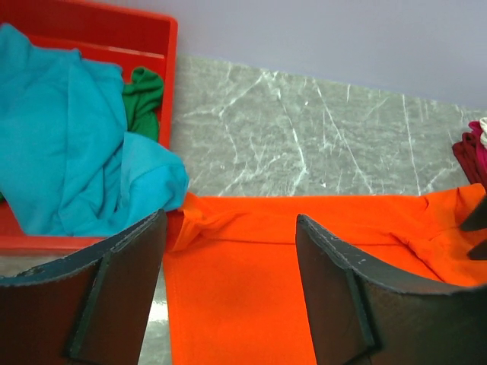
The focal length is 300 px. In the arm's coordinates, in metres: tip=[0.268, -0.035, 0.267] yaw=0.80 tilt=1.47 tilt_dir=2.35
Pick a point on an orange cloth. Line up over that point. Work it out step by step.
Orange cloth: pixel (237, 309)
Spot straight below the gripper: (185, 313)
Offset right in the picture ≈ 0.063 m
Offset up in the picture ≈ 0.008 m
Picture right, in the arm's axes = (cos(yaw), sin(yaw)) = (cos(0.80), sin(0.80)) = (0.697, 0.717)
Picture up, in the arm's axes = (-sin(yaw), cos(yaw)) = (-0.717, 0.697)
Move = offset right * picture right + offset up * picture up = 0.063 * (0.697, 0.717) + 0.008 * (-0.717, 0.697) = (0.038, 0.051) m
New position = tip + move = (0.268, -0.035) + (0.038, 0.051) = (0.306, 0.016) m
Distance to move = sqrt(0.038^2 + 0.051^2) = 0.064 m
Lined up already (within 0.02 m)? 0.064 >= 0.02, so no
